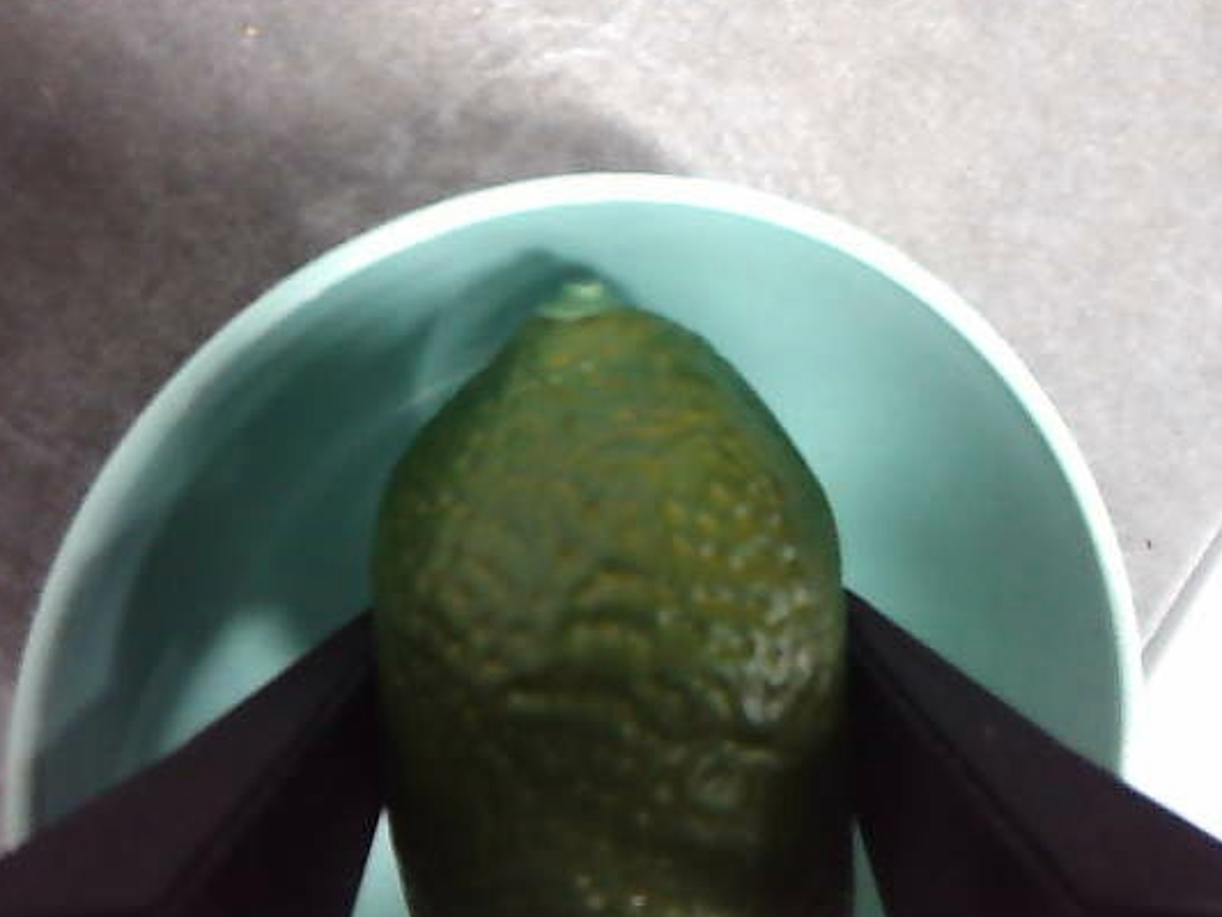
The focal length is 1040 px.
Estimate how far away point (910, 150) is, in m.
0.18
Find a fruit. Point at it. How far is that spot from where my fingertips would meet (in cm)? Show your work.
Where the fingertips would meet: at (625, 624), depth ≈ 12.3 cm
Fruit: at (612, 600), depth ≈ 8.4 cm
Ahead = object depth - fingertip depth = 8.4 - 12.3 = -3.9 cm
Right of the fingertips ≈ -0.1 cm
Down from the fingertips ≈ -1.1 cm
Distance = √(ahead² + right² + down²) = √((-3.9)² + (-0.1)² + (-1.1)²) = 4.1 cm
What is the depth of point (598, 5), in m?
0.17
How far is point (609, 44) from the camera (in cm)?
17.1
